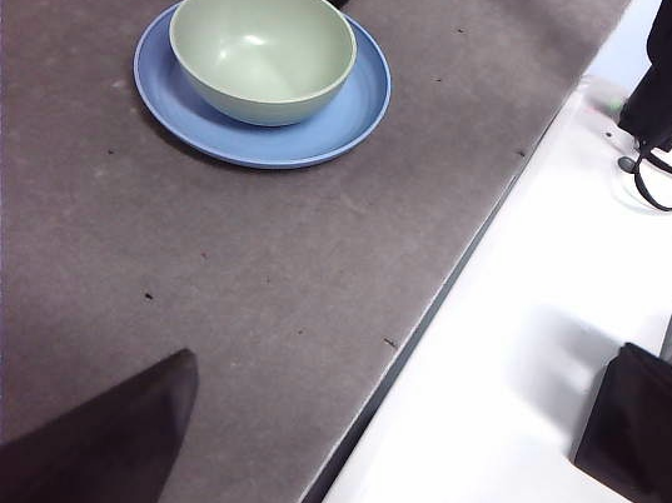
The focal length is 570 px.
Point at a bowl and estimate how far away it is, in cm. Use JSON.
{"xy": [265, 50], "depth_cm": 48.7}
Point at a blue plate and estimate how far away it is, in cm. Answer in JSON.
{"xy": [315, 140], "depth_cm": 45.7}
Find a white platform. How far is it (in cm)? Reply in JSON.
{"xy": [580, 272], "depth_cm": 44.9}
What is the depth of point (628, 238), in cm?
47.9
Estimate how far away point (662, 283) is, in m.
0.461
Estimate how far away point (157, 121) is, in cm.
44.0
